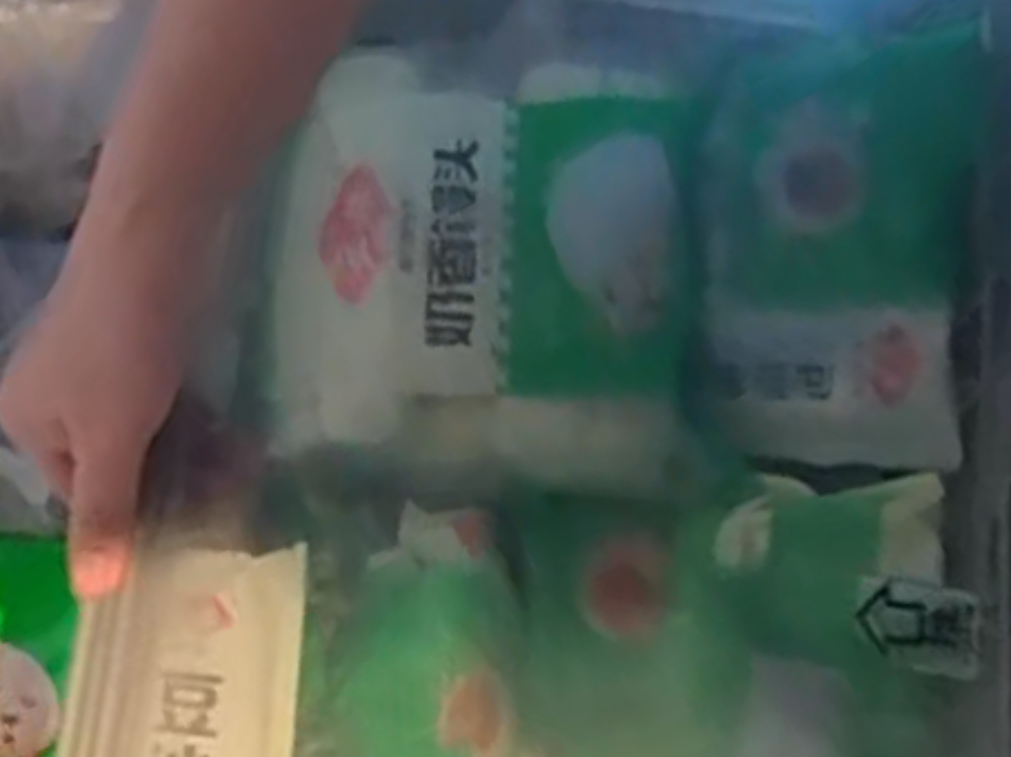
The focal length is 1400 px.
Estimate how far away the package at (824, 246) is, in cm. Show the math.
Edges: (847, 39), (824, 467)
True size ≈ 24.1 cm
Apparent size = √((847 - 824)² + (467 - 39)²) = 429 px
Depth = focal length × true size / apparent size = 1400 × 24.1 / 429 = 78.6 cm
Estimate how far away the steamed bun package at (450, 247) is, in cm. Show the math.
Edges: (412, 60), (412, 493)
True size ≈ 25.0 cm
Apparent size = 493 - 60 = 433 px
Depth = focal length × true size / apparent size = 1400 × 25.0 / 433 = 80.8 cm
